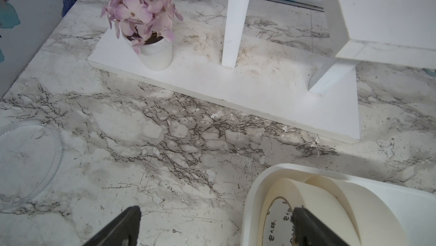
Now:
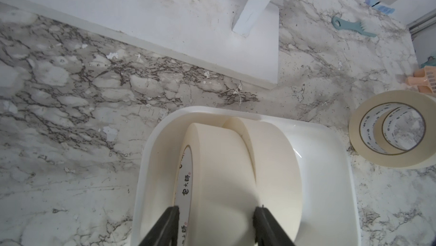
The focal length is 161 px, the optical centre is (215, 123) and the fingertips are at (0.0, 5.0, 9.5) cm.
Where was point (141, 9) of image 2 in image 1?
[236, 82]
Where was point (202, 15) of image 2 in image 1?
[282, 81]
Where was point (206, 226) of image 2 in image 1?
out of view
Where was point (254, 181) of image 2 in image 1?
[360, 245]
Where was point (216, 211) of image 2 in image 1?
out of view
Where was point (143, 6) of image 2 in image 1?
[237, 79]
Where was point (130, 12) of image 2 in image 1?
[228, 85]
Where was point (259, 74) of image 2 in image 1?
[339, 130]
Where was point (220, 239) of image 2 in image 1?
out of view
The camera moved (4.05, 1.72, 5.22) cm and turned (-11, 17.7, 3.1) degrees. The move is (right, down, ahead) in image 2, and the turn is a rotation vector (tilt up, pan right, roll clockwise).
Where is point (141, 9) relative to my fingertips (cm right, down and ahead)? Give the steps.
In image 1: (236, 82)
Lens distortion: small
Without the rotation = (236, 82) rotated by (11, -17.7, -3.1) degrees = (182, 46)
Shift in x = 182 - 141 = 41 px
Pixels from centre = 182 - 215 = -33 px
Depth = (focal length * move right - pixels from centre * move ahead) / shift = (161 * 4.05 - (-33) * 5.22) / 41 = (652.05 - (-172.26)) / 41 = 824.31 / 41 = 20.1 cm
Right of the camera: about -9.3 cm
Down from the camera: about -13.4 cm
From the fingertips = (right, down, depth) - fingertips = (-9.3, -13.4, 20.1) - (0.0, 5.0, 9.5) = (-9.3, -18.4, 10.6) cm
Between the fingers? no
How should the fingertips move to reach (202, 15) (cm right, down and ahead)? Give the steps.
In image 1: (282, 81)
Lens distortion: small, but non-square pixels can throw off triangulation
Depth: about 23.3 cm
Right of the camera: about -1.9 cm
Down from the camera: about -14.7 cm
From the fingertips = (right, down, depth) - fingertips = (-1.9, -14.7, 23.3) - (0.0, 5.0, 9.5) = (-1.9, -19.7, 13.8) cm
Between the fingers? no
